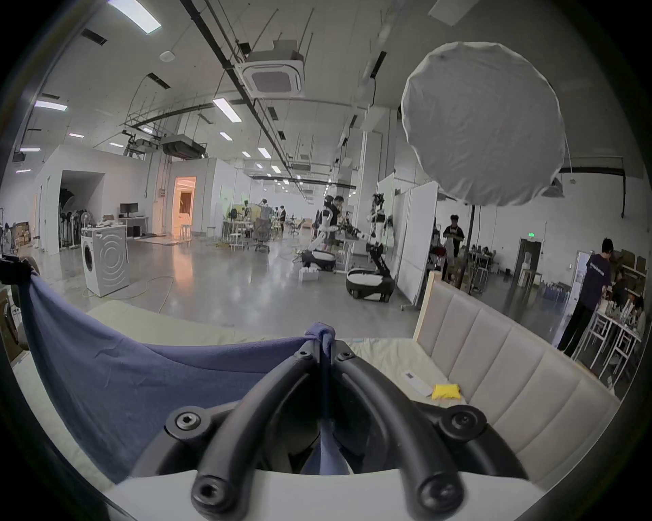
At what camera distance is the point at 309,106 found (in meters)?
5.141

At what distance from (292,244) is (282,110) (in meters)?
4.853

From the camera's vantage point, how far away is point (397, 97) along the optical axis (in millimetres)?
3946

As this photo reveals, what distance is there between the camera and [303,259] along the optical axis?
390.0cm

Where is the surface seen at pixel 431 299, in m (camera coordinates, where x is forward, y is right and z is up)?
(0.862, 0.523, -0.193)

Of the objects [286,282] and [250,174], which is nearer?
[286,282]

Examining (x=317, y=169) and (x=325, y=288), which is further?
(x=317, y=169)

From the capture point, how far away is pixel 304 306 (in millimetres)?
2363

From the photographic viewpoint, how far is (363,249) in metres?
5.063

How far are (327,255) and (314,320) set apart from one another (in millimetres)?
2095

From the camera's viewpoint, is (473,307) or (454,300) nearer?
(473,307)

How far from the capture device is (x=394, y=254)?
358.7cm

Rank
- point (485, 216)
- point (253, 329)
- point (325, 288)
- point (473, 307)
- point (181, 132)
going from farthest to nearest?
1. point (485, 216)
2. point (181, 132)
3. point (325, 288)
4. point (253, 329)
5. point (473, 307)

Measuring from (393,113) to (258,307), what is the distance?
6910 mm

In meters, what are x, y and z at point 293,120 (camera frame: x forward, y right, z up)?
(5.814, -1.196, 5.177)

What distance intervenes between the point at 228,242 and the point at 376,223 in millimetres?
4988

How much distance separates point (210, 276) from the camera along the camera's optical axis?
2.887m

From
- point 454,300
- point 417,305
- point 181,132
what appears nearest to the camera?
point 454,300

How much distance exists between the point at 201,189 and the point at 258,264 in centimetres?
444.6

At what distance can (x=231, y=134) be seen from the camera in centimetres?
586.0

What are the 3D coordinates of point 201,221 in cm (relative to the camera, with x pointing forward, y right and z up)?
(593.8, -452.4, 142.9)

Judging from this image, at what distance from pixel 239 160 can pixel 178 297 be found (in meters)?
6.857

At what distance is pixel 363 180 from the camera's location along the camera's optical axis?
5.565 m
